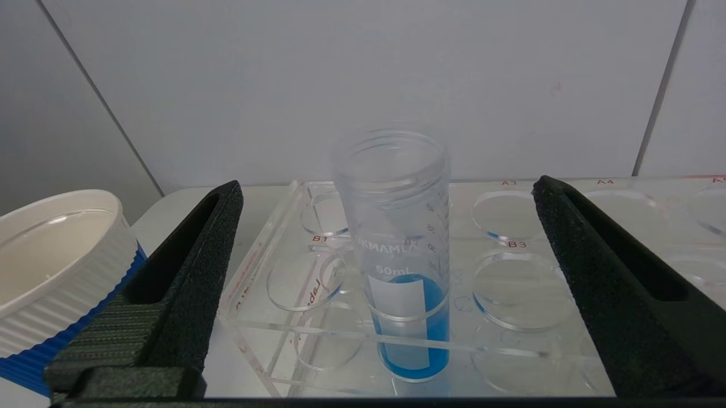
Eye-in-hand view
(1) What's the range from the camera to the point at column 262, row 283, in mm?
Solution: 256mm
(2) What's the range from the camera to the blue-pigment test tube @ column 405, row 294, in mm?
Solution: 105mm
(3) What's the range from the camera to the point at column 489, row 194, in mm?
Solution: 245mm
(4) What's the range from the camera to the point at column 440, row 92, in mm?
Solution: 237mm
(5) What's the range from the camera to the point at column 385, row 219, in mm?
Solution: 89mm
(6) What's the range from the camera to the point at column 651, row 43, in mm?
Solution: 193mm
